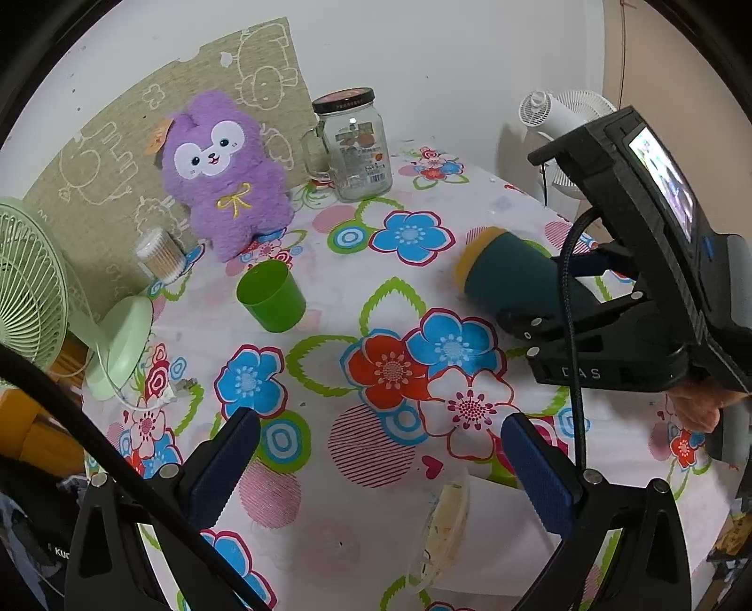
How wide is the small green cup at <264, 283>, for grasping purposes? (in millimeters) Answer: 47 mm
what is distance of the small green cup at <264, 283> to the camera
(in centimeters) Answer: 25.4 cm
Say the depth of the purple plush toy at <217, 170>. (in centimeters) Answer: 25.8 cm
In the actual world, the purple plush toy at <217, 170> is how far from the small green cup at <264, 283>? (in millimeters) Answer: 158 mm
